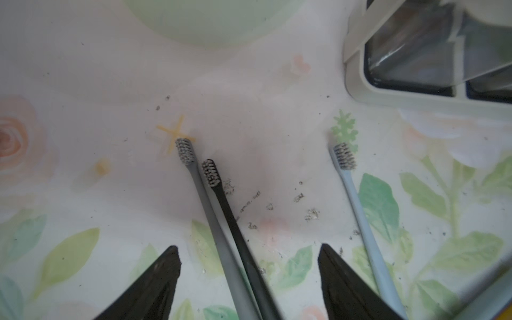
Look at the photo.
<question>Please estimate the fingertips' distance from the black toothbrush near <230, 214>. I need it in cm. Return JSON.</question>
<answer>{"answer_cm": 4.9}</answer>
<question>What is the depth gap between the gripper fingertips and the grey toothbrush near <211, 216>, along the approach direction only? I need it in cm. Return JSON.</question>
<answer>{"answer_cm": 4.4}</answer>
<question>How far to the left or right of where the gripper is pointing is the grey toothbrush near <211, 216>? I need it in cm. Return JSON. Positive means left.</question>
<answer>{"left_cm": 3.1}</answer>
